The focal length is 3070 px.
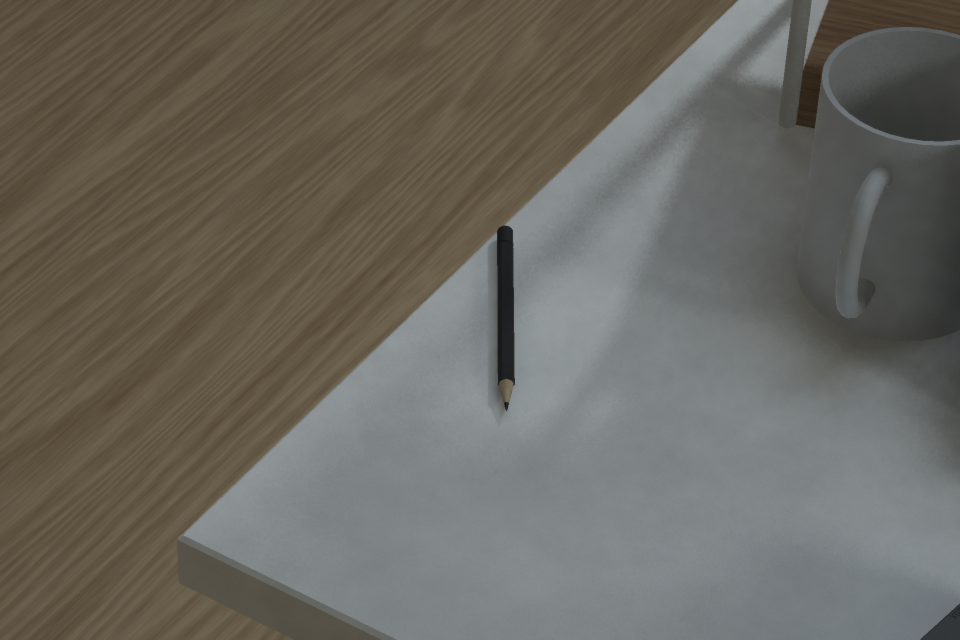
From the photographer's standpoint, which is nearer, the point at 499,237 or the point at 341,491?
the point at 341,491

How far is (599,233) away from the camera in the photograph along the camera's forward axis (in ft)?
4.851

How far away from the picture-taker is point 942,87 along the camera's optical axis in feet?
4.711

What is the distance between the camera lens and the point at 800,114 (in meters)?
1.548

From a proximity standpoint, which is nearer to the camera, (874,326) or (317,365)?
(874,326)

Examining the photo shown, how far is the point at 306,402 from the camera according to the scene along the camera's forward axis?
2.545 metres

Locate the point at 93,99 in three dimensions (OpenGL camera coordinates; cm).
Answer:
(-36.1, 20.6, -286.0)

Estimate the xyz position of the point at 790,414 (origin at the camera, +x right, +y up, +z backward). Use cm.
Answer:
(14.0, -4.3, -138.3)

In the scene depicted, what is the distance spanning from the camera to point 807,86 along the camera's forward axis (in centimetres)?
156.2

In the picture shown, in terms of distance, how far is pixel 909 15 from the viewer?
161.5 centimetres

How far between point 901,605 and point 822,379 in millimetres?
145

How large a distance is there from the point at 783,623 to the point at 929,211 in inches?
8.38

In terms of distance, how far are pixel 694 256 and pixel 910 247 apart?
0.121m

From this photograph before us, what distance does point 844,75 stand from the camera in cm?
141.9

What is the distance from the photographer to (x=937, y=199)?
4.501ft

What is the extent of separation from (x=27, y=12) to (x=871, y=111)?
1.653 meters
